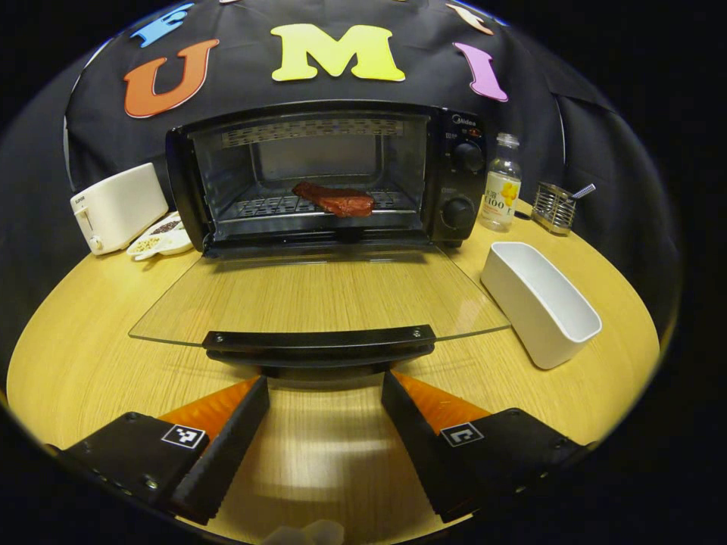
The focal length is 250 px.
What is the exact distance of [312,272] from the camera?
247 mm

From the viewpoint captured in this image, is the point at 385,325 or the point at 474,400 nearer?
the point at 474,400

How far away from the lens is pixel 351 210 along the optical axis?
0.226 metres

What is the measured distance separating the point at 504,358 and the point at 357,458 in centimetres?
13.6

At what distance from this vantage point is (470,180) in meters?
0.220

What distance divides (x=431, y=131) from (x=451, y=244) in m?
0.157

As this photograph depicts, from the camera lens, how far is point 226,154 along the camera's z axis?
245mm

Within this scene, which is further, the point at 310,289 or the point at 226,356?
the point at 310,289

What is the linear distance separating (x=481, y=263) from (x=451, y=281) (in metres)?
0.064

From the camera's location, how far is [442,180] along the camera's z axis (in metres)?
0.221

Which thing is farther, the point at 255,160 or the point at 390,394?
the point at 255,160

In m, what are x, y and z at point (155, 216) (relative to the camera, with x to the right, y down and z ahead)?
(-0.439, -0.143, 0.364)

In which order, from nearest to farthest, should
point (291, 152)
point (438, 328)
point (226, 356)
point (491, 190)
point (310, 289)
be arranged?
point (226, 356)
point (438, 328)
point (310, 289)
point (491, 190)
point (291, 152)

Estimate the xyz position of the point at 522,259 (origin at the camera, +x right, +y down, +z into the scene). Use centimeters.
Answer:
(18.3, -1.8, 23.2)

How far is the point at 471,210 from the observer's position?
241mm

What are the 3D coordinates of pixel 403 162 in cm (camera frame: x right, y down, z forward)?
(5.6, -16.1, 28.2)

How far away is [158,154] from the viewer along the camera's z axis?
363 millimetres

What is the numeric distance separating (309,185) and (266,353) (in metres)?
0.238

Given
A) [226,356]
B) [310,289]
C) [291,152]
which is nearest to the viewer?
[226,356]

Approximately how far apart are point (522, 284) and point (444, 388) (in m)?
0.111

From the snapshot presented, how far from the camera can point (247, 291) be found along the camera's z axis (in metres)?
0.216

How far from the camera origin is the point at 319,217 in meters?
0.247

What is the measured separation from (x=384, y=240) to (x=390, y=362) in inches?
6.35
